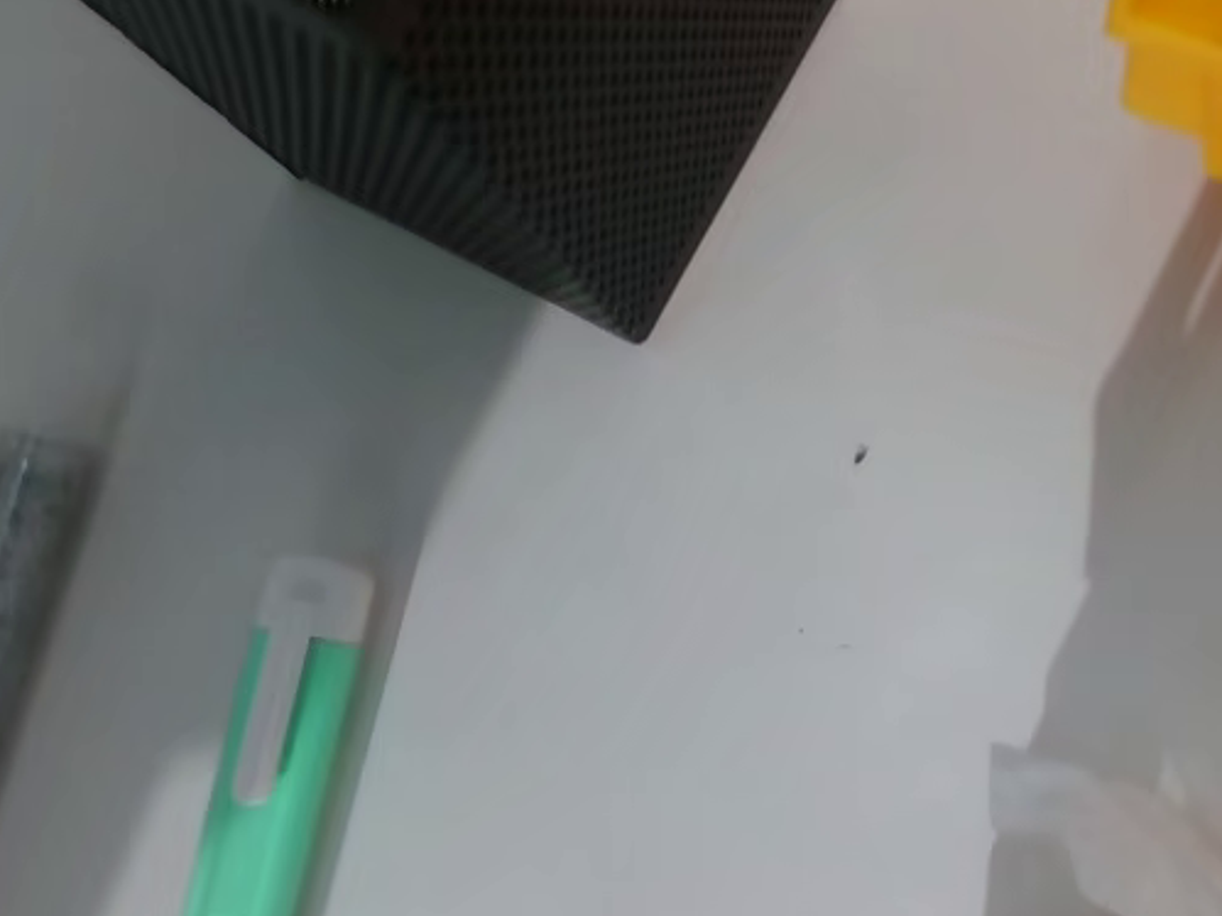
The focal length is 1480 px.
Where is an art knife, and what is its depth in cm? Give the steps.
Position in the image: (255, 811)
Edges: (216, 775), (326, 802)
Apparent size = sqrt((326 - 216)^2 + (802 - 775)^2) = 113 px
Real size: about 1.6 cm
Distance = focal length * real size / apparent size = 1480 * 1.6 / 113 = 21.0 cm
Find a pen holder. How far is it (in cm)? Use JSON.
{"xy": [537, 28], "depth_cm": 16.2}
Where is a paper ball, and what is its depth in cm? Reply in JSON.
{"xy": [1174, 909], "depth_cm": 20.0}
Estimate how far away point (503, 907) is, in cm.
21.9
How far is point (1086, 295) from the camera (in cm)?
22.7
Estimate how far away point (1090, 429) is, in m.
0.222
